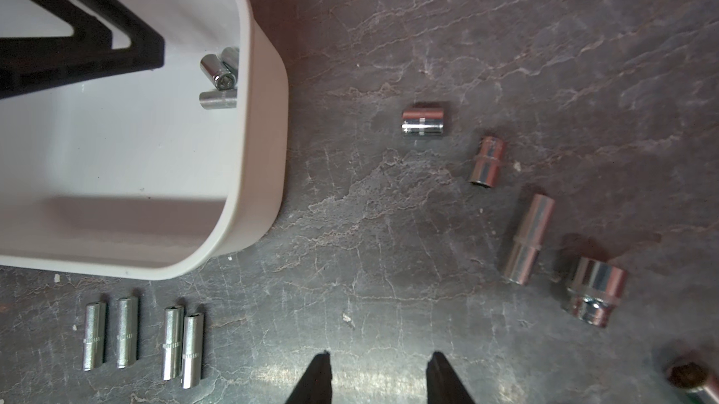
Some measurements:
Input: Where should a robot be, right or left of the slim socket at (129, 303), to pull it away from the side edge of the picture it's nearest?
Output: right
Input: If the slim socket at (129, 303) were shoved to the left across the picture, would it head toward the edge or the middle?
Output: the edge
Input: Hauling the thin socket at (532, 228) over to the upright-lying socket at (193, 322), which side of the thin socket at (532, 228) is the leading side, left or right?
Output: left
Input: Split the photo with one vertical cut so the upright-lying socket at (193, 322) and the thin socket at (532, 228) land in different parts: is the upright-lying socket at (193, 322) in the left or right part?
Output: left
